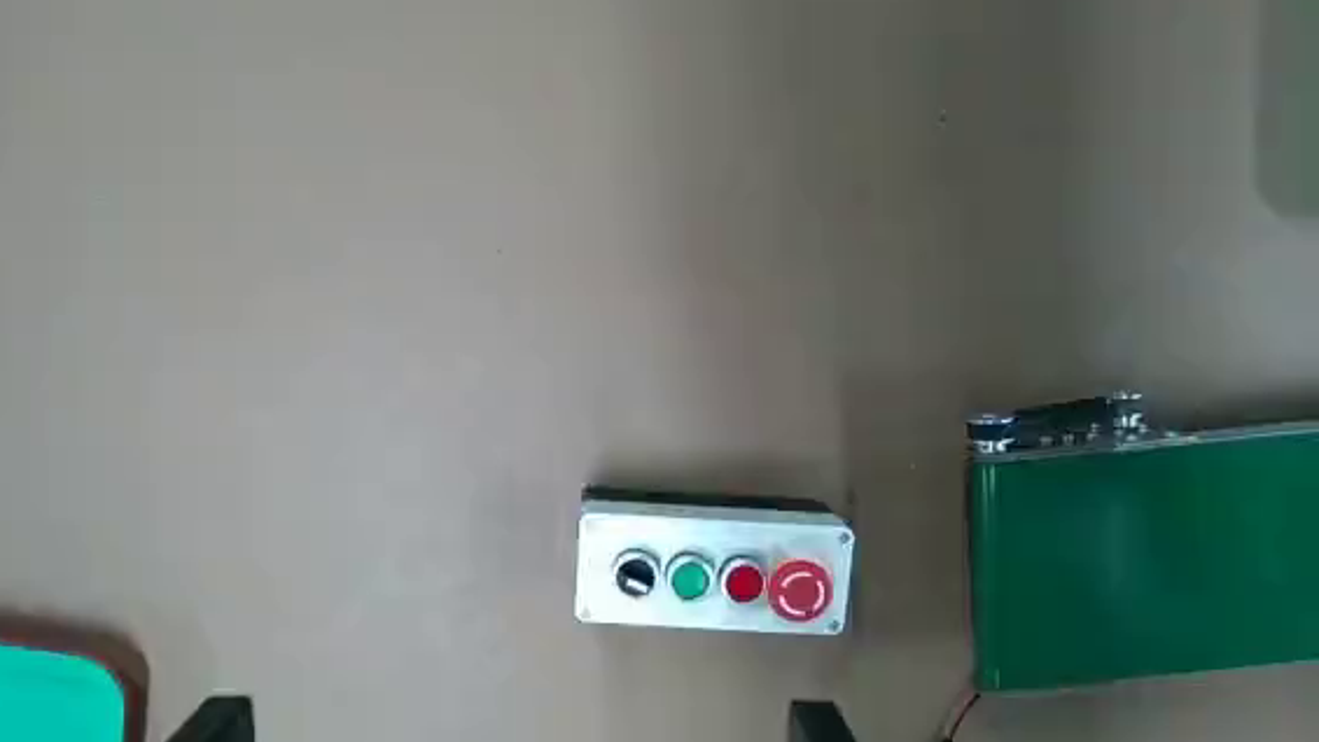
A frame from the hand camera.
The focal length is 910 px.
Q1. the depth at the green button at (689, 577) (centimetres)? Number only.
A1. 55.5

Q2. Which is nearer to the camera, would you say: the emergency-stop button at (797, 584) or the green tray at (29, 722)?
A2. emergency-stop button

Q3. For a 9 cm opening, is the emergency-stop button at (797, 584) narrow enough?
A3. yes

